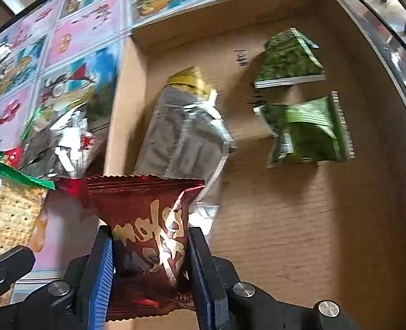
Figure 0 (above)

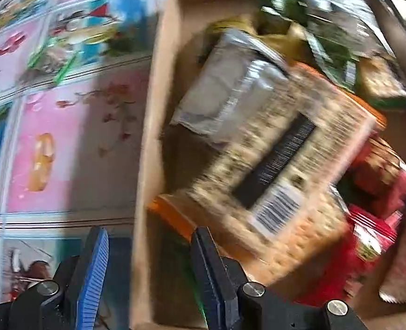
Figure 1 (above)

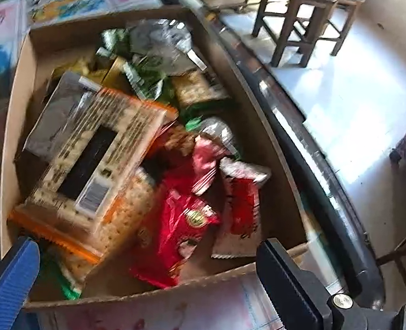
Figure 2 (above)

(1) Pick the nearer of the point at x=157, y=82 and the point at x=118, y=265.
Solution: The point at x=118, y=265
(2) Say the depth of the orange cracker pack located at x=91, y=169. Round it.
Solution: Around 7 inches
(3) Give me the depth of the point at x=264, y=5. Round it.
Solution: Around 59 inches
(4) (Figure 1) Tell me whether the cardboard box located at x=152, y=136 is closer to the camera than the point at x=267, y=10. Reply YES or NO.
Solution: YES
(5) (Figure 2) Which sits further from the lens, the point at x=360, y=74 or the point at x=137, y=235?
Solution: The point at x=360, y=74
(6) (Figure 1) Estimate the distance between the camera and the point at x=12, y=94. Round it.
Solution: Around 10 inches
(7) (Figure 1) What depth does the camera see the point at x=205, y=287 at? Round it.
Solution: Around 4 inches
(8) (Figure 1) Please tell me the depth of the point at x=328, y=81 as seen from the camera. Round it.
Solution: Around 6 inches
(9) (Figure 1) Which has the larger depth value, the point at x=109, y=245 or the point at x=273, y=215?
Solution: The point at x=109, y=245
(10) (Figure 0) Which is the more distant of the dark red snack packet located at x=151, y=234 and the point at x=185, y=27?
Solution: The point at x=185, y=27
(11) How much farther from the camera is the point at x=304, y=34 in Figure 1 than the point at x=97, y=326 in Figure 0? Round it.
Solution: 4 inches
